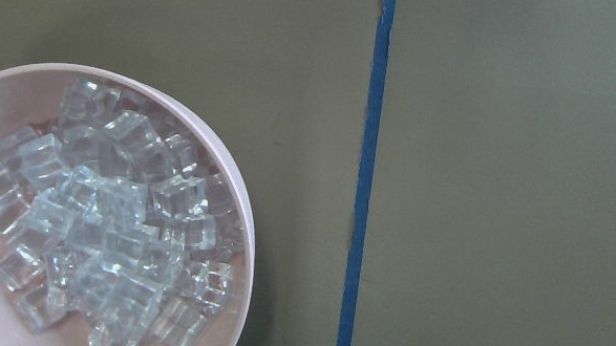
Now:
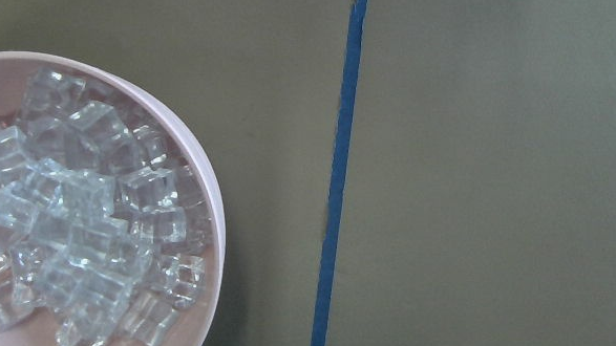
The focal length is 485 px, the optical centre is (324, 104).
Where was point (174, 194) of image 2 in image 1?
[205, 202]
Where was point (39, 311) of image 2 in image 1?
[71, 315]
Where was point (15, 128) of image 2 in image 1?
[51, 136]
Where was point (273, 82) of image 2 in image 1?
[300, 91]
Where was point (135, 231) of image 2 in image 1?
[167, 238]
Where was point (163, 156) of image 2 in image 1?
[194, 165]
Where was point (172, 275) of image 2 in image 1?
[201, 281]
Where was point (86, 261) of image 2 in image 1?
[118, 267]
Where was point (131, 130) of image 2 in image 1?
[163, 139]
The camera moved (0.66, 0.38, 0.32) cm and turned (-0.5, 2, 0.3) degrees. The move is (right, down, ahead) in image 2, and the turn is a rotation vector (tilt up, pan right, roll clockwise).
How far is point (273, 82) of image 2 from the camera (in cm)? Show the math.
Same point in image 1: (300, 91)
Lens distortion: small
Without the rotation = (300, 91) rotated by (0.5, -2, -0.3) degrees = (283, 87)
Shift in x = 283 - 273 = 10 px
Pixels from centre = 283 - 324 = -41 px
Depth = (focal length · move right - pixels from centre · move ahead) / shift = (485 · 0.66 - (-41) · 0.32) / 10 = (320.1 - (-13.12)) / 10 = 333.22 / 10 = 33.3 cm
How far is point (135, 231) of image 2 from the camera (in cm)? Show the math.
Same point in image 1: (167, 238)
Lens distortion: small
Without the rotation = (167, 238) rotated by (0.5, -2, -0.3) degrees = (149, 236)
Shift in x = 149 - 135 = 14 px
Pixels from centre = 149 - 324 = -175 px
Depth = (focal length · move right - pixels from centre · move ahead) / shift = (485 · 0.66 - (-175) · 0.32) / 14 = (320.1 - (-56)) / 14 = 376.1 / 14 = 26.9 cm
